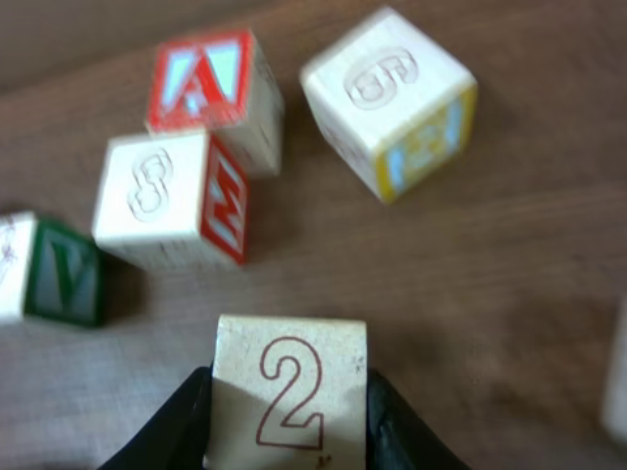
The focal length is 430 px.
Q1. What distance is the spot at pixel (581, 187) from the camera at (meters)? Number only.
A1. 0.112

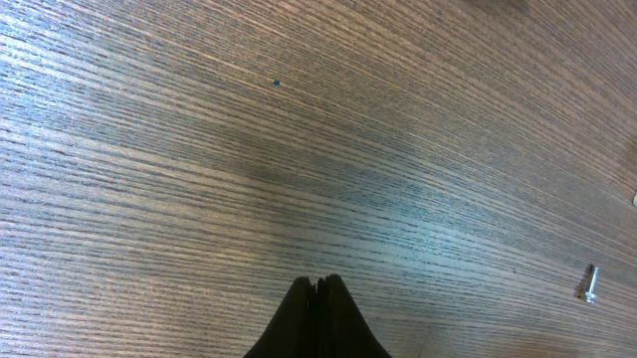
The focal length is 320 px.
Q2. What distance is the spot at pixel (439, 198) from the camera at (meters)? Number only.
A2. 0.143

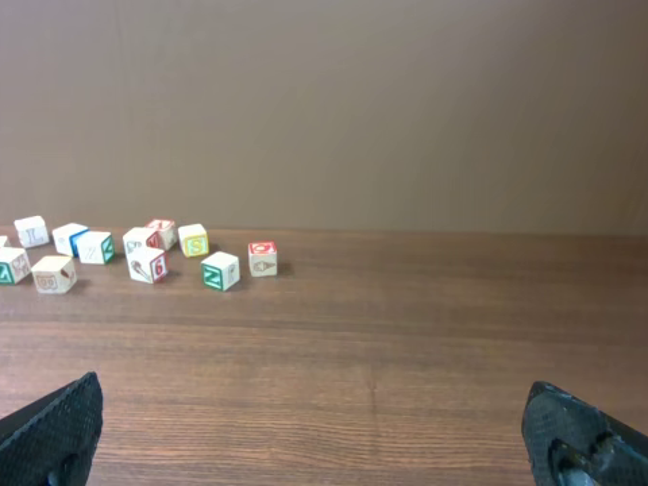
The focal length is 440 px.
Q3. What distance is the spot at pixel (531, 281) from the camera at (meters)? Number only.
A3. 0.518

